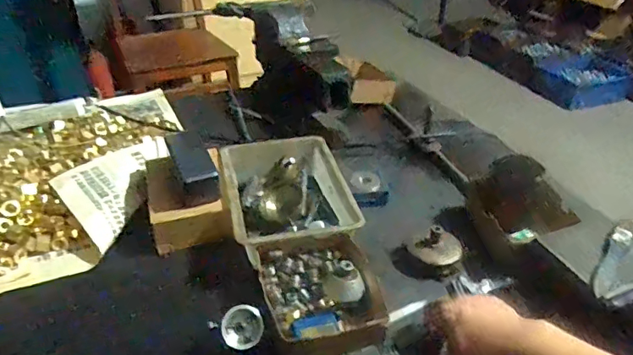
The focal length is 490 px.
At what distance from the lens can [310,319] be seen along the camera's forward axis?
0.582m

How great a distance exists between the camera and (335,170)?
77.3 centimetres

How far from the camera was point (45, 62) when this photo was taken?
1.824 meters

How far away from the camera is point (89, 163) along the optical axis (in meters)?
0.797

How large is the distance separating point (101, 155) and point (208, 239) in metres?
0.265

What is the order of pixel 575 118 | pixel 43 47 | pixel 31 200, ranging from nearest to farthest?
pixel 31 200 → pixel 575 118 → pixel 43 47

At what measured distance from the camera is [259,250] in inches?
25.12

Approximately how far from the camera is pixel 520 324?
17.20 inches

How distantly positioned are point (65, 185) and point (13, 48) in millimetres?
1269

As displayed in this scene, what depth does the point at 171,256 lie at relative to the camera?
27.07 inches

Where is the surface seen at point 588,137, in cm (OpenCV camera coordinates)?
(83.8, -12.4, 150.8)

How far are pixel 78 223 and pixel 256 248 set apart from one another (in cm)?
28.6

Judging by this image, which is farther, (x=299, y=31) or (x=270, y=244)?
(x=299, y=31)

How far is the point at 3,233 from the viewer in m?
0.690

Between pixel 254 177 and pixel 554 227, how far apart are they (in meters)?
0.471

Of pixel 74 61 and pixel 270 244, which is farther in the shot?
pixel 74 61

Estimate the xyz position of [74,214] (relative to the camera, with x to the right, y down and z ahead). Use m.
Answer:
(-0.349, 0.053, 0.708)

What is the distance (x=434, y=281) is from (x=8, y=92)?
1.666 m

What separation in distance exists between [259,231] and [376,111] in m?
0.462

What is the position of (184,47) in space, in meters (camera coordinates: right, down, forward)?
(-0.552, -0.542, 2.043)

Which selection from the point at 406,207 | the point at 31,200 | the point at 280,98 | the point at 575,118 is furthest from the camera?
the point at 575,118

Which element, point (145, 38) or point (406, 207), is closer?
point (406, 207)

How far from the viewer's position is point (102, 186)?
754mm
